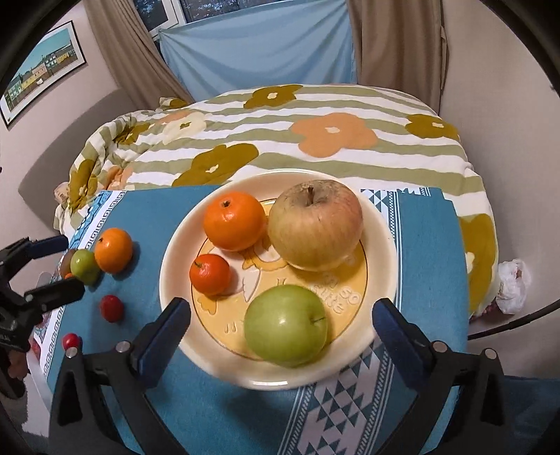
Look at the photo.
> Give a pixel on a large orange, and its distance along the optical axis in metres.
(233,221), 0.174 m
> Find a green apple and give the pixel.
(285,324)
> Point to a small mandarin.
(209,274)
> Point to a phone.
I'd need a view that shows the phone, and this one doesn't.
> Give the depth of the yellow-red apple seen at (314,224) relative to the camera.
0.133 m
